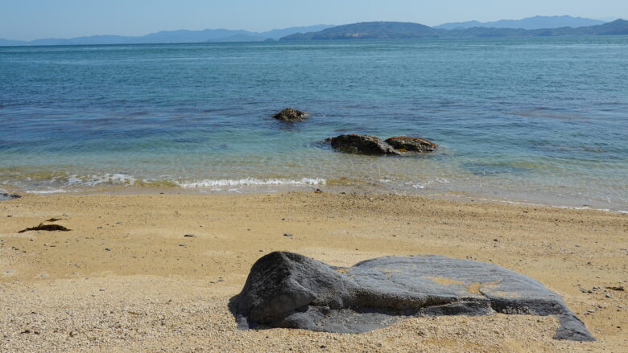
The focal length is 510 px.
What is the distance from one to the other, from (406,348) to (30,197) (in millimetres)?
11241

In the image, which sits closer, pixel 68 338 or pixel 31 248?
pixel 68 338

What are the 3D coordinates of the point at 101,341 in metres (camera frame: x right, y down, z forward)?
(-2.20, 1.71, 5.27)

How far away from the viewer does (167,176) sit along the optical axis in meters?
15.0

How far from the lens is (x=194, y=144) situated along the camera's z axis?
1897 cm

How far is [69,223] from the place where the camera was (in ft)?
34.0

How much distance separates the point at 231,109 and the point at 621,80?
97.0ft

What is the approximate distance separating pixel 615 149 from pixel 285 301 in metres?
16.2

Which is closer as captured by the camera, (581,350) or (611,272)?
(581,350)

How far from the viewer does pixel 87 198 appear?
41.9 feet

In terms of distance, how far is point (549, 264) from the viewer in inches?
333

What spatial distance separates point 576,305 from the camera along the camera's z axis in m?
6.57

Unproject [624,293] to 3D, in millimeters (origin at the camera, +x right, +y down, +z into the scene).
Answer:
(4334, 1630, 7113)

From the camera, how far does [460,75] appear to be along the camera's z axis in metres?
45.6

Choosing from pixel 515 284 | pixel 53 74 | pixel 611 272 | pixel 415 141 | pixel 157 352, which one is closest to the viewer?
pixel 157 352

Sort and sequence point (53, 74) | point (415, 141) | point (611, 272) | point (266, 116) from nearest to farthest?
point (611, 272)
point (415, 141)
point (266, 116)
point (53, 74)

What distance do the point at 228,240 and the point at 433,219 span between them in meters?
4.53

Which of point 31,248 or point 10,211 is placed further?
point 10,211

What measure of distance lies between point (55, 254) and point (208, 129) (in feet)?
45.0

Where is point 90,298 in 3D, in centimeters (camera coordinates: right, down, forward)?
(-283, 155, 644)

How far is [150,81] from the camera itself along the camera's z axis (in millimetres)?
43625

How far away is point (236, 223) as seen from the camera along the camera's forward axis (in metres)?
10.8

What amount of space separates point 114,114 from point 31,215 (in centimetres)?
1643
